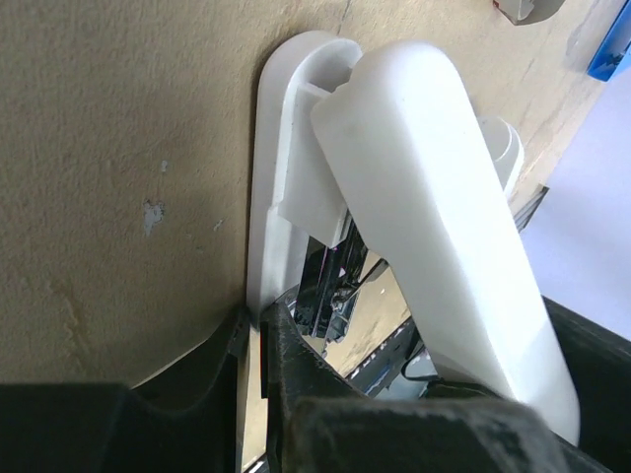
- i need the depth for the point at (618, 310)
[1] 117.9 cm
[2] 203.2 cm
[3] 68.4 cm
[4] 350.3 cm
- [3]
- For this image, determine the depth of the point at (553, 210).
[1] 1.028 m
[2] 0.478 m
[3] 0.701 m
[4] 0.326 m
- [3]
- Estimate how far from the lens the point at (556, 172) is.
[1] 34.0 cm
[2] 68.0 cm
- [2]
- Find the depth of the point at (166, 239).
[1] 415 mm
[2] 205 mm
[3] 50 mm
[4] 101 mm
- [4]
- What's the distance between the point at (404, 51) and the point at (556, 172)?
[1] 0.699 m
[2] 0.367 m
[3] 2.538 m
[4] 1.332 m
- [1]
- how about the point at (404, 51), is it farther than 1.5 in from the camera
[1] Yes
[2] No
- [1]
